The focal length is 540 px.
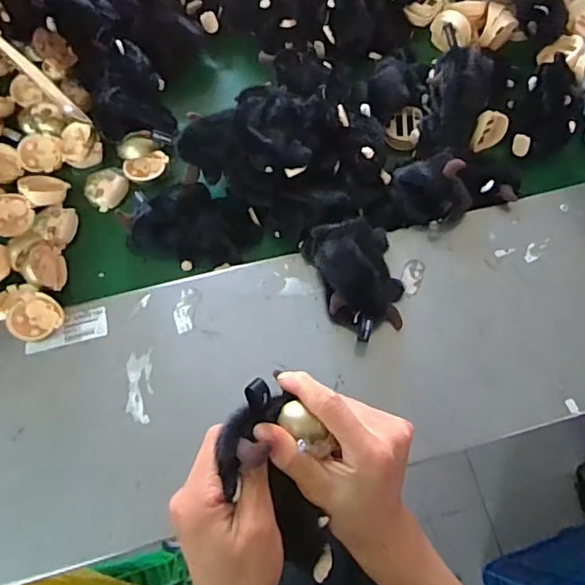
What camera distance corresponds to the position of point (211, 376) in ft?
1.80

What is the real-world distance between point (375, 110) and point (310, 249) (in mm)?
194

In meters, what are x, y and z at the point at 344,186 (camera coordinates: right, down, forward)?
(0.059, -0.119, 0.590)

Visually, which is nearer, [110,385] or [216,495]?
[216,495]

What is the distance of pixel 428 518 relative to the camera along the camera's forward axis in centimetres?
114.6

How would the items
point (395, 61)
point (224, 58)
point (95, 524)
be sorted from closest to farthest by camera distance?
point (95, 524), point (395, 61), point (224, 58)

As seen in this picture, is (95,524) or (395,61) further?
(395,61)

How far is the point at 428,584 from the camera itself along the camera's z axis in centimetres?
41.1

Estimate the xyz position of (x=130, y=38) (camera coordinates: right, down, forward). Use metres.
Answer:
(-0.197, -0.311, 0.653)

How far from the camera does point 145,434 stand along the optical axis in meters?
0.53

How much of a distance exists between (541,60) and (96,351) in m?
0.66

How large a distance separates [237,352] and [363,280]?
0.15 meters

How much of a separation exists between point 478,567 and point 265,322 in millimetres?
858

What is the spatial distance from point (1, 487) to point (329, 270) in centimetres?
35.5

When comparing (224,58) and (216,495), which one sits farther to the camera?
(224,58)

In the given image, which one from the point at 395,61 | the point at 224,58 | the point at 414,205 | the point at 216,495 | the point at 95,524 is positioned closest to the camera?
the point at 216,495

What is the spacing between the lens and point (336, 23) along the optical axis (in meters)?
0.66

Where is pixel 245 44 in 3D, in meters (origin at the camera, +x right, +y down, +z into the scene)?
(-0.063, -0.337, 0.711)

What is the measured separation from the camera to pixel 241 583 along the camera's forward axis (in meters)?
0.35

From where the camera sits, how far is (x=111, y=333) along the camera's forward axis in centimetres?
56.8

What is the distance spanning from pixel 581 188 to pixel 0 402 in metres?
0.65

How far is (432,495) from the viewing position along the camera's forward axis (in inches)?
45.55

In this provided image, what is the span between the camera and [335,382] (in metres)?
0.53
